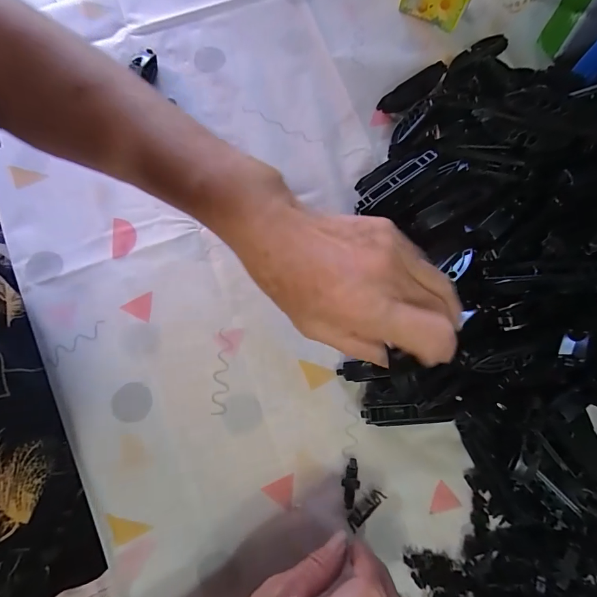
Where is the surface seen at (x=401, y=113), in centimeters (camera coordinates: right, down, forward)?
(10.2, -18.2, 36.4)

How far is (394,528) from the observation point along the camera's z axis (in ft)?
0.950

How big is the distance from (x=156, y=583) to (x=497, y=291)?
0.341 metres

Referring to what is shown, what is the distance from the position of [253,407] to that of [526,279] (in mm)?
234

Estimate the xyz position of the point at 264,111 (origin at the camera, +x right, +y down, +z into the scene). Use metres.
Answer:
(-0.033, -0.183, 0.362)

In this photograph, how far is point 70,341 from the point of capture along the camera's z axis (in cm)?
31.2

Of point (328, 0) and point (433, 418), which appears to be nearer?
point (433, 418)

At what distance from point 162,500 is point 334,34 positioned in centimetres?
46.3

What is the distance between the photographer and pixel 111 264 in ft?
1.072

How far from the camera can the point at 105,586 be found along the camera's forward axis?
780 millimetres

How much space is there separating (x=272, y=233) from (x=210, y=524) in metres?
0.231

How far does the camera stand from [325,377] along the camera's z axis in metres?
0.311

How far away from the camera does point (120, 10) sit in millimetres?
384

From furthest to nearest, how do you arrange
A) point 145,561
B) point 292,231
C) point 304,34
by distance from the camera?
point 304,34 > point 145,561 > point 292,231

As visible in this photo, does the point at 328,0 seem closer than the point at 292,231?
No

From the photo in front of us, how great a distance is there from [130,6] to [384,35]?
0.869ft

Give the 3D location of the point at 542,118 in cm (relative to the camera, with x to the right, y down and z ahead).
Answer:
(18.7, -13.8, 28.4)

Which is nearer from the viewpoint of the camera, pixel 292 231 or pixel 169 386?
pixel 292 231

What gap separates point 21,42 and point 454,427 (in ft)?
1.269

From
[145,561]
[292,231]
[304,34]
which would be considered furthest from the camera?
[304,34]

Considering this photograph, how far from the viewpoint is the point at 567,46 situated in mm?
369

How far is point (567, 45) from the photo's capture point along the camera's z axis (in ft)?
1.208

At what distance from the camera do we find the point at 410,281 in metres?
0.199
